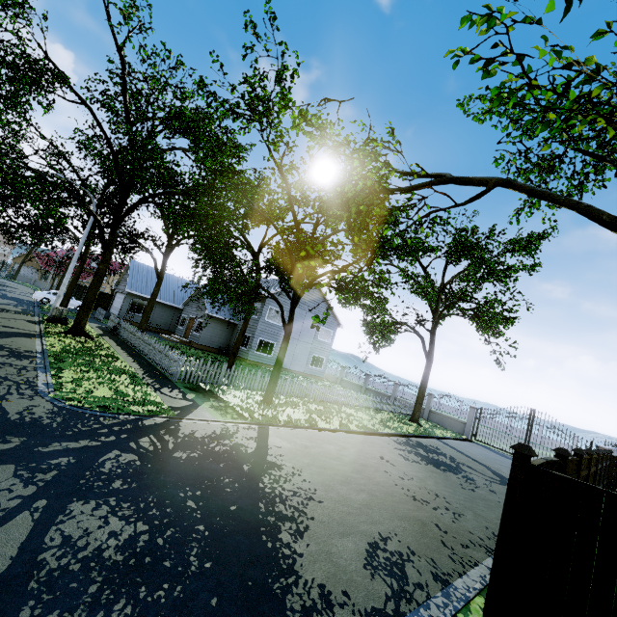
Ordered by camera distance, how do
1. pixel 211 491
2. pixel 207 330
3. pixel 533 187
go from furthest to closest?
pixel 207 330 → pixel 533 187 → pixel 211 491

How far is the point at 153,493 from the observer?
4.82 metres

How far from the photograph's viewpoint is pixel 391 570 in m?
4.69

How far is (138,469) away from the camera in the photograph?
17.5 feet

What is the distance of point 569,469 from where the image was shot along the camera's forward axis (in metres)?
7.14

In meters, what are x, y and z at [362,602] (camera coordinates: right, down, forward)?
(0.67, 3.68, 3.87)

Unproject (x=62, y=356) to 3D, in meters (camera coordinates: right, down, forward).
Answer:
(-8.91, 1.73, 11.16)

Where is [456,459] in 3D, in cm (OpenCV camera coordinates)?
(695, 709, 1449)

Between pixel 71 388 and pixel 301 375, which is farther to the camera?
pixel 301 375

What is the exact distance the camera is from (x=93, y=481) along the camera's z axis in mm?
4660

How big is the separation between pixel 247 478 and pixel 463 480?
346 inches

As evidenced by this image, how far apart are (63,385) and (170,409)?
2875mm

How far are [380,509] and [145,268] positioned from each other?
34.7 metres

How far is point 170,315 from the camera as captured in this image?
33.8m

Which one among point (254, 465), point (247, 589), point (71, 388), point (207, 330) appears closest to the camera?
point (247, 589)

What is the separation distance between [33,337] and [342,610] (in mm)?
15921

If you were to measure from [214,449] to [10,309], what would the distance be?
67.5 ft

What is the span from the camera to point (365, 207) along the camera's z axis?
22.5 ft

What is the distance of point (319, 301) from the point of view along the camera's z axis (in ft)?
105

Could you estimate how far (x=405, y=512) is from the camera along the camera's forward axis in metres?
6.91

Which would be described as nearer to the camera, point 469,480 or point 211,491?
point 211,491

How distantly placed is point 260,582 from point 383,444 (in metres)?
10.3
